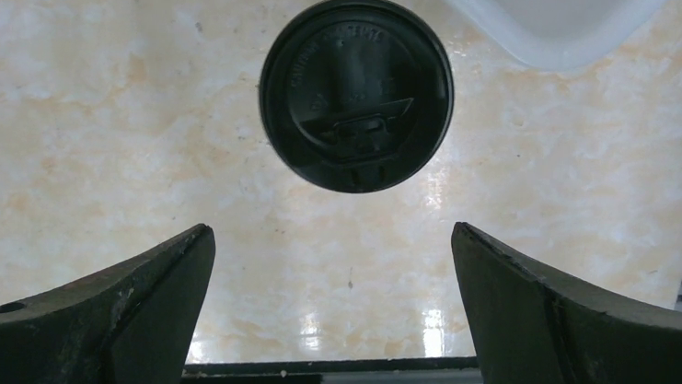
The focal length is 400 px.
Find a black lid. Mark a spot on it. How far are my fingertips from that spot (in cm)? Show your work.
Where the fingertips would meet: at (333, 230), depth ≈ 14.9 cm
Black lid: at (358, 89), depth ≈ 17.1 cm
Ahead = object depth − fingertip depth = 17.1 − 14.9 = 2.2 cm
Right of the fingertips ≈ 1.0 cm
Down from the fingertips ≈ -5.7 cm
Distance = √(ahead² + right² + down²) = √(2.2² + 1.0² + (-5.7)²) = 6.2 cm
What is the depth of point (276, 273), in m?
0.345
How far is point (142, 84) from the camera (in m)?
0.291
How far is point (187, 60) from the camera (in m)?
0.284
